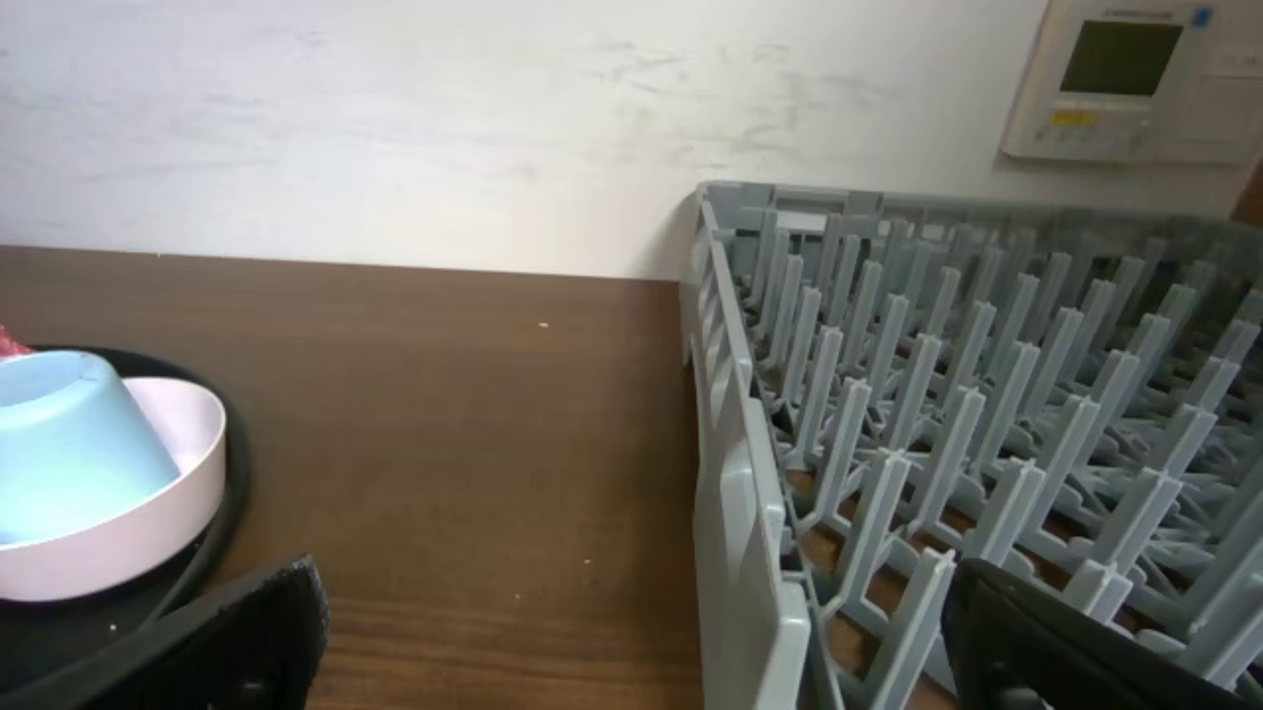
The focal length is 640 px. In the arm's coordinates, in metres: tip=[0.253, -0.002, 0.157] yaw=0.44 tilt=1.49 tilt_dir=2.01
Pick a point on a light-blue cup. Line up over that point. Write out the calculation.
Light-blue cup: pixel (85, 460)
Where the gripper would land: below the image
Gap right in the image ≈ -0.222 m
Gap up in the image ≈ 0.141 m
Image right, in the arm's axes = (cos(yaw), sin(yaw)) = (cos(0.44), sin(0.44)) = (0.905, 0.426)
Image up, in the arm's axes = (-sin(yaw), cos(yaw)) = (-0.426, 0.905)
Move = gap right * image right + gap up * image up = -0.222 * (0.905, 0.426) + 0.141 * (-0.426, 0.905) = (-0.261, 0.033) m
New position = tip + move = (0.253, -0.002) + (-0.261, 0.033) = (-0.008, 0.031) m
Length of the move = sqrt((-0.261)^2 + 0.033^2) = 0.263 m
Lined up to begin with (within 0.02 m)? 0.263 >= 0.02, so no
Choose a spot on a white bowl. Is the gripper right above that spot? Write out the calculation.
White bowl: pixel (72, 565)
Where the gripper would land: below the image
Gap right in the image ≈ -0.222 m
Gap up in the image ≈ 0.116 m
Image right, in the arm's axes = (cos(yaw), sin(yaw)) = (cos(0.44), sin(0.44)) = (0.905, 0.426)
Image up, in the arm's axes = (-sin(yaw), cos(yaw)) = (-0.426, 0.905)
Move = gap right * image right + gap up * image up = -0.222 * (0.905, 0.426) + 0.116 * (-0.426, 0.905) = (-0.250, 0.010) m
New position = tip + move = (0.253, -0.002) + (-0.250, 0.010) = (0.003, 0.008) m
Length of the move = sqrt((-0.250)^2 + 0.010^2) = 0.250 m
Lined up (within 0.02 m)? 0.250 >= 0.02, so no
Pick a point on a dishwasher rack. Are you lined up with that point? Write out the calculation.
Dishwasher rack: pixel (889, 474)
Where the gripper would land: below the image
Gap right in the image ≈ 0.108 m
Gap up in the image ≈ 0.133 m
Image right, in the arm's axes = (cos(yaw), sin(yaw)) = (cos(0.44), sin(0.44)) = (0.905, 0.426)
Image up, in the arm's axes = (-sin(yaw), cos(yaw)) = (-0.426, 0.905)
Move = gap right * image right + gap up * image up = 0.108 * (0.905, 0.426) + 0.133 * (-0.426, 0.905) = (0.041, 0.166) m
New position = tip + move = (0.253, -0.002) + (0.041, 0.166) = (0.294, 0.164) m
Length of the move = sqrt(0.041^2 + 0.166^2) = 0.171 m
Lined up (within 0.02 m)? 0.171 >= 0.02, so no
